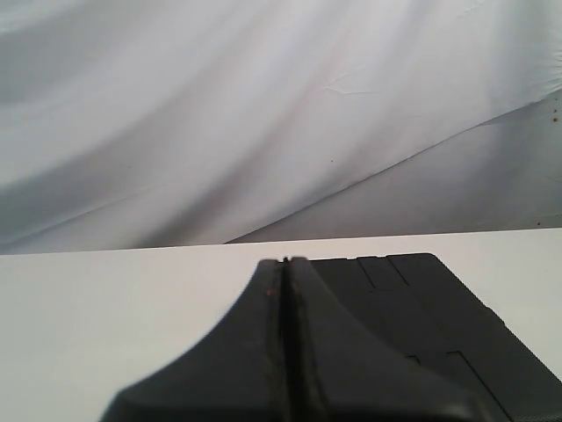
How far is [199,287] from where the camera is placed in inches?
23.31

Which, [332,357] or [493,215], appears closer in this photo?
[332,357]

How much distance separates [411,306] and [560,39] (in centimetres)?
79.6

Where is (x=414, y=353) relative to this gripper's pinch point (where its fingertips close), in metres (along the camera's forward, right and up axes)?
(0.252, 0.114, -0.106)

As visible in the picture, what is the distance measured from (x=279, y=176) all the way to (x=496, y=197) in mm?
536

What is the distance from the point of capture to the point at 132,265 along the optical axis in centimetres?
66.2

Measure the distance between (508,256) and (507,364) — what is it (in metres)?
0.33

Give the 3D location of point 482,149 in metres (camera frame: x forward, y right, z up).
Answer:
(1.009, 0.470, 0.099)

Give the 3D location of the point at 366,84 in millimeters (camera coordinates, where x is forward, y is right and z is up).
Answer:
(924, 185, 228)

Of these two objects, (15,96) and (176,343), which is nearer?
(176,343)

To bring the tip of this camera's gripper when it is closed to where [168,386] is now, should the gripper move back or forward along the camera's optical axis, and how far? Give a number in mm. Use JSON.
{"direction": "back", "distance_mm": 61}

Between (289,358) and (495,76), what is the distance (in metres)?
1.01

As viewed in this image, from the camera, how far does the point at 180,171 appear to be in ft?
3.02

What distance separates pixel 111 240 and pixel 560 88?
104.3 cm

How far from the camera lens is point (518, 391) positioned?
0.33 metres

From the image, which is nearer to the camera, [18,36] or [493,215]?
[18,36]

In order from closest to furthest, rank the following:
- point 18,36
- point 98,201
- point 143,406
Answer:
point 143,406, point 18,36, point 98,201

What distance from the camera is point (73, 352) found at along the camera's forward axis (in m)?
0.47

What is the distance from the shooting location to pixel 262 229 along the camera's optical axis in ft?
3.31

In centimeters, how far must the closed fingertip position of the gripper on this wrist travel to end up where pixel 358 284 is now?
38.2

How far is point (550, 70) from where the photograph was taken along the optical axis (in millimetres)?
950

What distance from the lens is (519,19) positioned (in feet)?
2.98

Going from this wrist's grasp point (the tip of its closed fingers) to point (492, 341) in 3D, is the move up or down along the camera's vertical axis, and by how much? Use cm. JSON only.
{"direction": "down", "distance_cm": 10.1}

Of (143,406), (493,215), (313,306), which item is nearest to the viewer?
(143,406)

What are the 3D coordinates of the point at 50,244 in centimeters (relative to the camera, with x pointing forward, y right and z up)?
(94.3, -49.5, -11.5)

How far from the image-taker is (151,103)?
86.6 cm

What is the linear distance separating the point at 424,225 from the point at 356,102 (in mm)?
359
